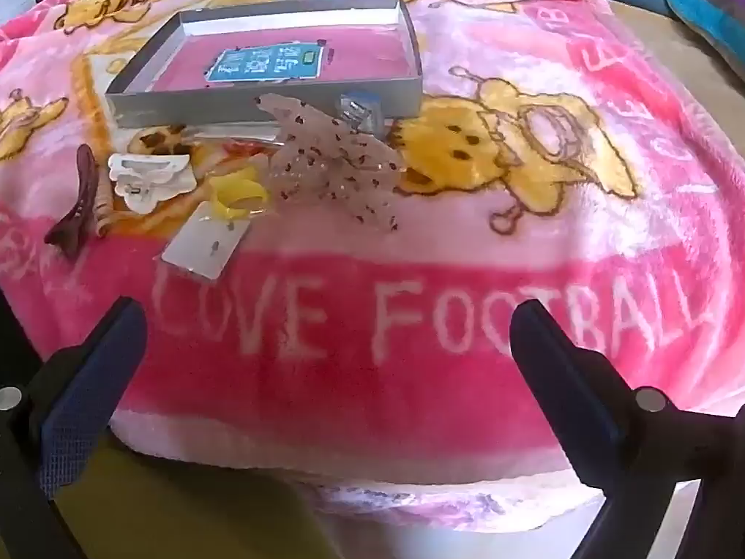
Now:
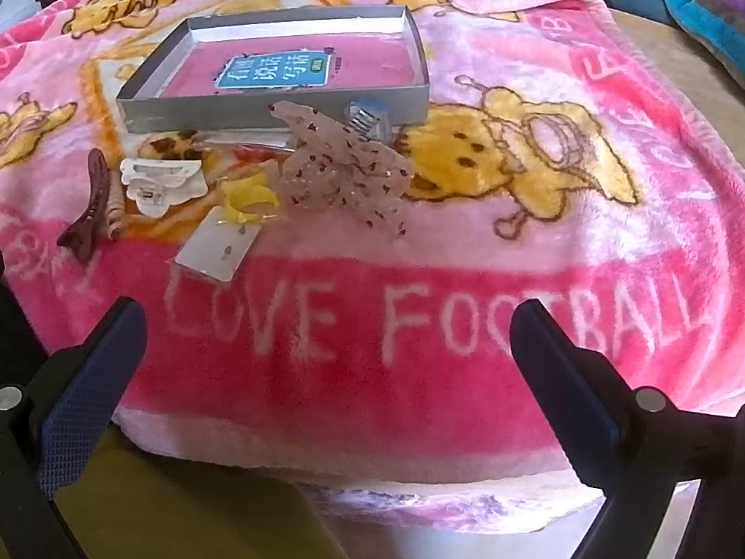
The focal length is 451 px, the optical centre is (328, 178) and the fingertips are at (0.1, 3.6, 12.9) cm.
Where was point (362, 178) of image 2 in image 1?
[352, 171]
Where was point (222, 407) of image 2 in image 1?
[211, 407]
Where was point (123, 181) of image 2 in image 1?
[111, 176]
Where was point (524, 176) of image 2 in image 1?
[520, 169]
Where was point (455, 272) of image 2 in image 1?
[449, 268]
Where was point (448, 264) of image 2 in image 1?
[441, 260]
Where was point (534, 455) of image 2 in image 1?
[531, 454]
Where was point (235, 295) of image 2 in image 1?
[223, 292]
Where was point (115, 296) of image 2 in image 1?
[110, 295]
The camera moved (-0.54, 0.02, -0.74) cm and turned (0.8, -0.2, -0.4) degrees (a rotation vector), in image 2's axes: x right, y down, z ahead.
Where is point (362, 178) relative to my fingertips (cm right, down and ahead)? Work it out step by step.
Match in image 1: (352, 171)
Lens distortion: small
With the camera's turn undone = (352, 171) rotated by (-0.8, 0.2, 0.4) degrees = (354, 177)
Disparity in x = 354 − 362 = -8 px, too small to triangulate
Depth by eye ≈ 27.9 cm
Right of the camera = (x − centre x) × depth / focal length = (362 − 328) × 27.9 / 451 = 2.1 cm
Down from the camera = (y − centre y) × depth / focal length = (178 − 178) × 27.9 / 451 = 0.0 cm
Offset = (right, down, depth) − fingertips = (2.1, 0.0, 27.9) − (0.1, 3.6, 12.9) = (2.0, -3.6, 15.0) cm
Between the fingers? no
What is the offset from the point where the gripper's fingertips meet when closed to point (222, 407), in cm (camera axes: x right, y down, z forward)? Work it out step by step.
Match in image 1: (211, 407)
Lens distortion: too large to triangulate
Depth by eye ≈ 24.7 cm
Right of the camera ≈ -6.6 cm
Down from the camera ≈ 14.1 cm
Offset = (right, down, depth) − fingertips = (-6.6, 14.1, 24.7) − (0.1, 3.6, 12.9) = (-6.7, 10.5, 11.8) cm
Between the fingers? no
